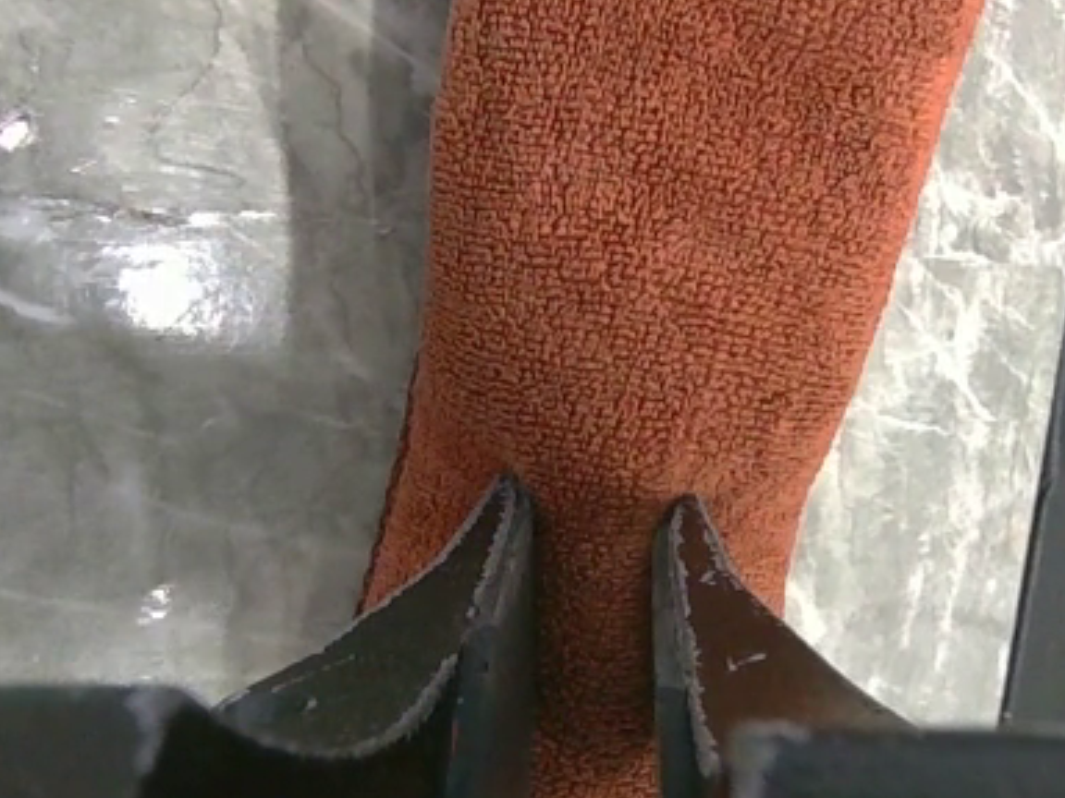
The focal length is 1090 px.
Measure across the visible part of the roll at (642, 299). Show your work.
Real size ≈ 6.0 cm
Endpoints: (432, 231), (862, 371)
Size in pixels = √((862 - 432)² + (371 - 231)²) = 452 px
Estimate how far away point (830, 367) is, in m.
0.144
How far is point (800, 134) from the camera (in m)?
0.131
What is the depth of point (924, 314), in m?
0.253
